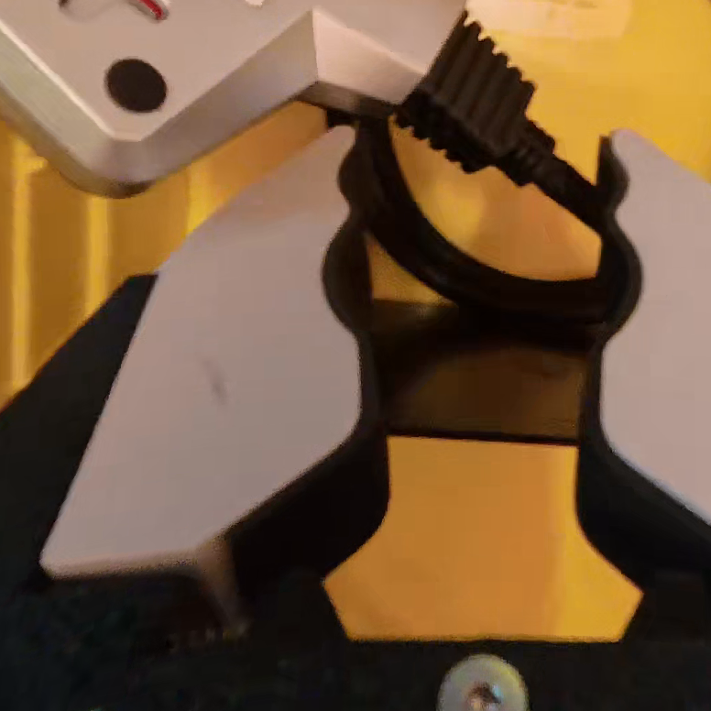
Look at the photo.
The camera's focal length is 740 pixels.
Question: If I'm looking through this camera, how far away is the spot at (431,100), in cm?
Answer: about 12 cm

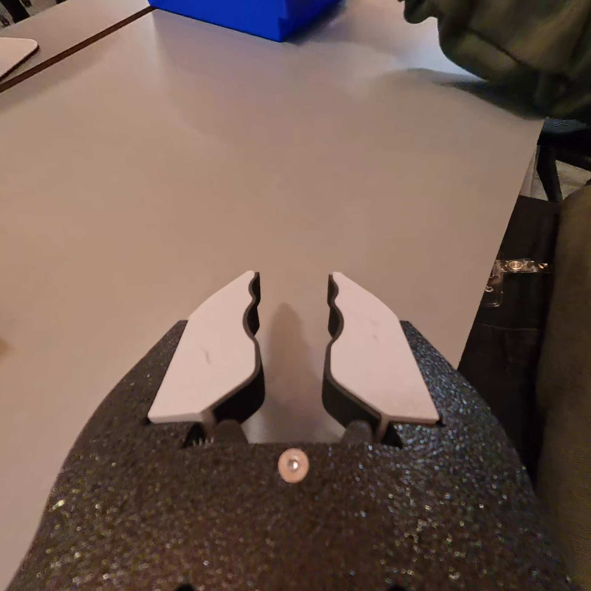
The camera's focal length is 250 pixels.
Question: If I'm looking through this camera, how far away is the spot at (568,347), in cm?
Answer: about 14 cm

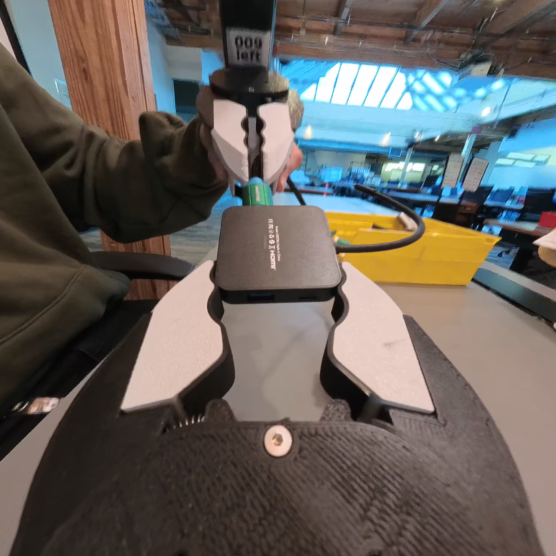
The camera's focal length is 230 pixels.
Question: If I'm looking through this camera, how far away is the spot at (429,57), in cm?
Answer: about 422 cm

